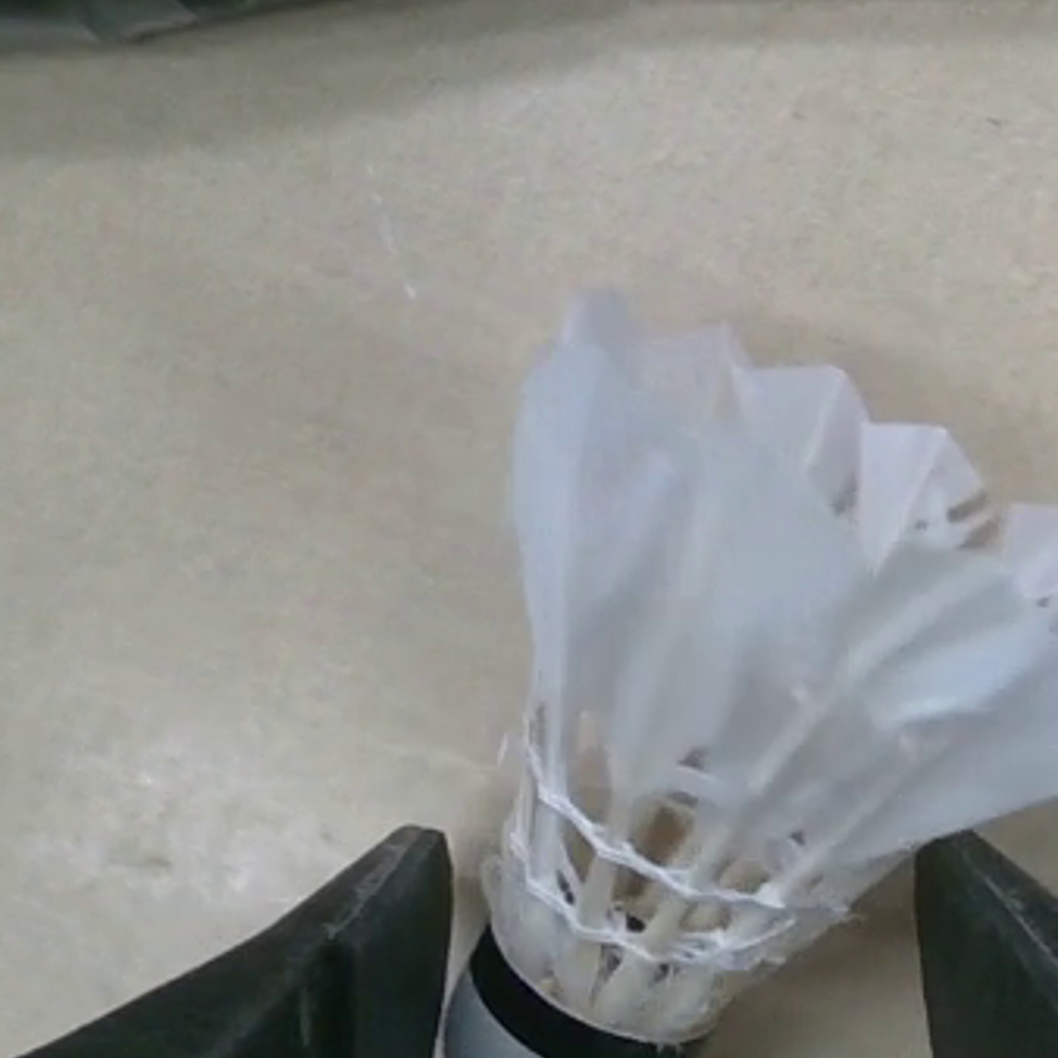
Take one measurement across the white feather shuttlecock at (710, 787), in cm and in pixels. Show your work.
Physical size ≈ 6.5 cm
Opposite edges: (580, 1019), (914, 428)
Size in the image = √((914 - 580)² + (1019 - 428)²) = 679 px
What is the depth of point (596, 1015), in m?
0.13
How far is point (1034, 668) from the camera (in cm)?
12.0
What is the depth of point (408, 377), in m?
0.16
